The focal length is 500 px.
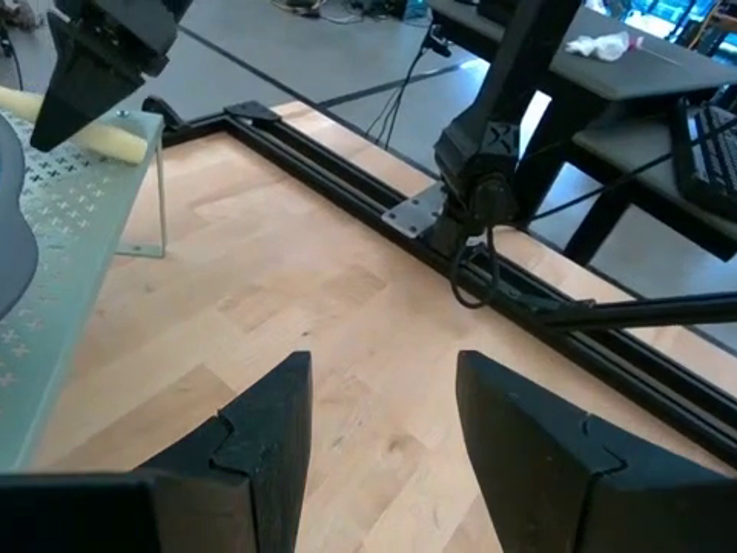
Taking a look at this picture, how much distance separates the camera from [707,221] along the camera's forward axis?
0.755 m

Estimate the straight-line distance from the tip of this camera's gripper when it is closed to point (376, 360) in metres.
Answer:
0.362

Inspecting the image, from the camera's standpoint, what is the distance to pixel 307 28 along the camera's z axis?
397.3cm

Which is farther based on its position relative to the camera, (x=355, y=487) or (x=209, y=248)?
(x=209, y=248)

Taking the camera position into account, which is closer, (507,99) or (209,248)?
(507,99)

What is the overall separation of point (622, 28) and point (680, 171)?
465mm

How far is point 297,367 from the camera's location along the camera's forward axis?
95mm

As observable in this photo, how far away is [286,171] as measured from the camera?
26.41 inches

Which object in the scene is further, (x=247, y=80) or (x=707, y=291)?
(x=247, y=80)

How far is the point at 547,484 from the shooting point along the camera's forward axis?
7.0cm

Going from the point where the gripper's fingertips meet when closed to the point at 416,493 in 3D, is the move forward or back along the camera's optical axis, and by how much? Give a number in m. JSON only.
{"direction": "forward", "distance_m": 0.269}

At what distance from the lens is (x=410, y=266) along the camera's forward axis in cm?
58.9

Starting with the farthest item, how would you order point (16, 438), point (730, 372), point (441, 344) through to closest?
point (730, 372)
point (441, 344)
point (16, 438)

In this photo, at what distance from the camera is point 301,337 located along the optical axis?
0.463m

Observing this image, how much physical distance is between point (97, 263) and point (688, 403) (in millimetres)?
557

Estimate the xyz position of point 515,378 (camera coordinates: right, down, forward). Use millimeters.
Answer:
(26, 18, 91)

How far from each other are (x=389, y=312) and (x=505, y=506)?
438 millimetres

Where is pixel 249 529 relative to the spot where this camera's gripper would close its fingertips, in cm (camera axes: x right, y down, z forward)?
(-1.7, 1.0, -5.2)

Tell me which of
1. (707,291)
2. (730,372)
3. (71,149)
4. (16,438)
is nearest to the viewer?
(16,438)

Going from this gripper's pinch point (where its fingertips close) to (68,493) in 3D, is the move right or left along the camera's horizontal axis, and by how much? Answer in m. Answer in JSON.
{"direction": "left", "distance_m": 0.024}

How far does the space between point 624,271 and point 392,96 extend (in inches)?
72.52

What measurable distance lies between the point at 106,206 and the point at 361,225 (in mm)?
358

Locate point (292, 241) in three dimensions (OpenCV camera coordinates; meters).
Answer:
(-0.088, -0.039, 0.563)

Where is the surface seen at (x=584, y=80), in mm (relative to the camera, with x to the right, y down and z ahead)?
(360, -328, 858)

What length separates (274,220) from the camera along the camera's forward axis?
0.586 metres

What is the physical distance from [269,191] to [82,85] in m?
0.345

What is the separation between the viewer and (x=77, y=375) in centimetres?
37.1
